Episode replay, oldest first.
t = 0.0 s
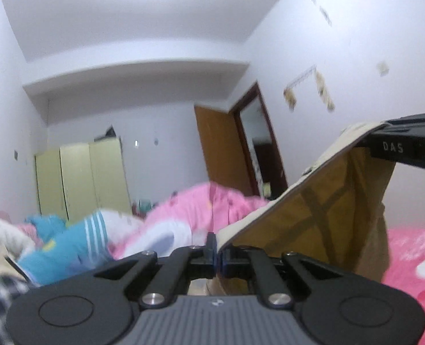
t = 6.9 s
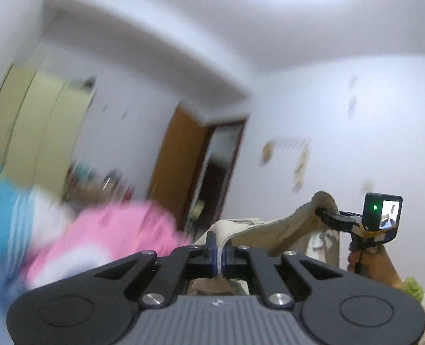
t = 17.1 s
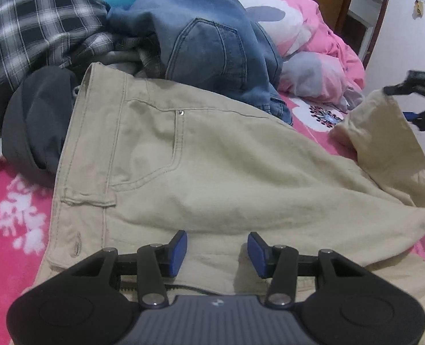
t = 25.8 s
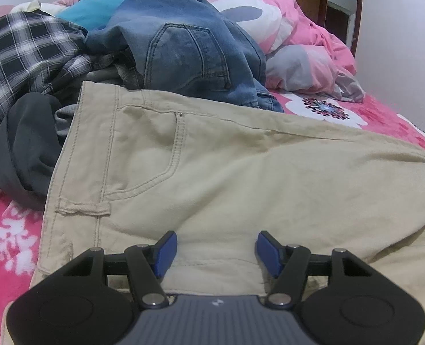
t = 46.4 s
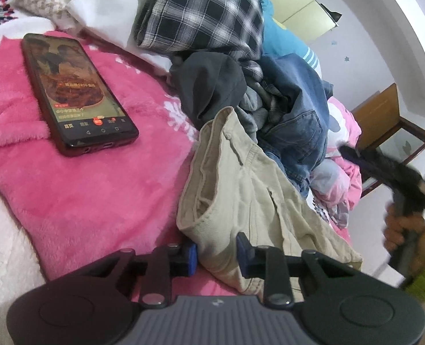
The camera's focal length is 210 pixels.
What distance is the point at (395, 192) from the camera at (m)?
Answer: 0.18
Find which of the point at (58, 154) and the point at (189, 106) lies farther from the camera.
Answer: point at (189, 106)
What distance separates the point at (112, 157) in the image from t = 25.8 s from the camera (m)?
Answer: 0.18
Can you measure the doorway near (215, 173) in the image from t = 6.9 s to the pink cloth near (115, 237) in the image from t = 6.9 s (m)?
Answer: 2.24
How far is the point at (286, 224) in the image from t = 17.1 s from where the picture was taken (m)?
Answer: 0.16
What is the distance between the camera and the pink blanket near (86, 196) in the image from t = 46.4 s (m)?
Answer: 0.11
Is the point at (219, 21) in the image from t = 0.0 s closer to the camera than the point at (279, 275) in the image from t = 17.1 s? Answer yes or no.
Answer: no
